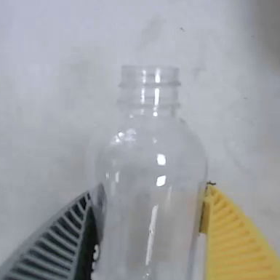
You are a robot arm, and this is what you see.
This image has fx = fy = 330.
Which is closest to the camera between the spot at pixel (19, 78) and the spot at pixel (228, 223)? The spot at pixel (228, 223).
Order the spot at pixel (60, 223) and the spot at pixel (28, 31) by distance to the camera: which is closest? The spot at pixel (60, 223).
Find the depth of the spot at pixel (200, 108). Approximately 14.7 centimetres.
From where this photo was taken, how far away is the spot at pixel (96, 119)? Approximately 15.2 centimetres.
